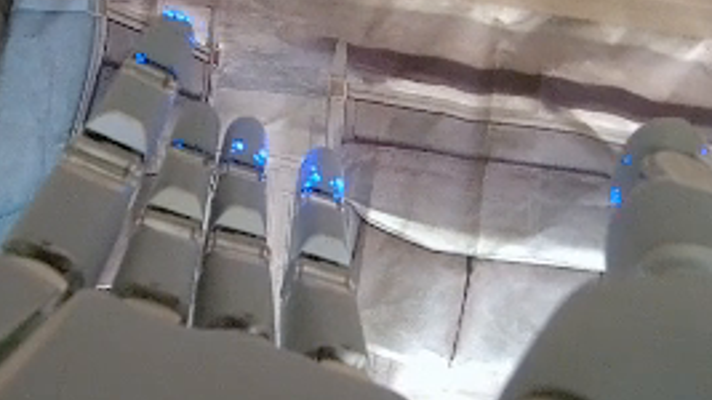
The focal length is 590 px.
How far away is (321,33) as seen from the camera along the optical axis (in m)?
0.775

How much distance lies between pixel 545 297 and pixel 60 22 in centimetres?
72.2

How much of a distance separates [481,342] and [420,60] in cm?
36.1

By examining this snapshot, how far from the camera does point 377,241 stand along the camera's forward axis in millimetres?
793

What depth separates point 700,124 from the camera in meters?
0.876

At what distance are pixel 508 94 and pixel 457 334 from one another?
304 mm

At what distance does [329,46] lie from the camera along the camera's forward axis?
2.537ft

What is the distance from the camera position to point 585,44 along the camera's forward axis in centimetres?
82.9

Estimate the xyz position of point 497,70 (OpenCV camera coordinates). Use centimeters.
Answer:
(18.4, -15.9, 80.7)

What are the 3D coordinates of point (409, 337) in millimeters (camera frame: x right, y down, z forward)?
(67, 168, 798)

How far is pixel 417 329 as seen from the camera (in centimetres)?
79.7

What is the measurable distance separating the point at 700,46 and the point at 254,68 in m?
0.613

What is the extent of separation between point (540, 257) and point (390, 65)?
30.7cm

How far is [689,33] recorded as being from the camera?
81.4 cm

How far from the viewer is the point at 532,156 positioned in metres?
0.812

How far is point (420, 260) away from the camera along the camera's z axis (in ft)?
2.581

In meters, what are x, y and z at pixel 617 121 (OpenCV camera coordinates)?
(0.350, -0.099, 0.842)
